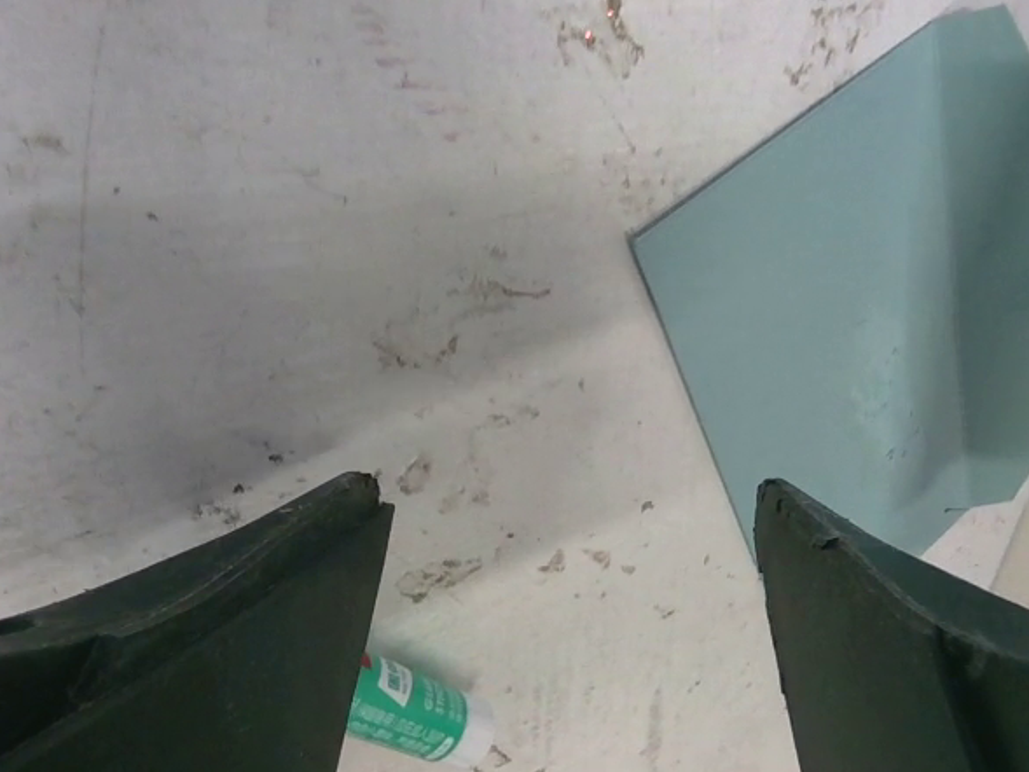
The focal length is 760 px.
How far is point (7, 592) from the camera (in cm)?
14.1
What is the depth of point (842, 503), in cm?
28.3
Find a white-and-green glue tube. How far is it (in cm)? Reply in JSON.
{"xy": [413, 713], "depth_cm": 18.6}
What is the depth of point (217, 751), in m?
0.085
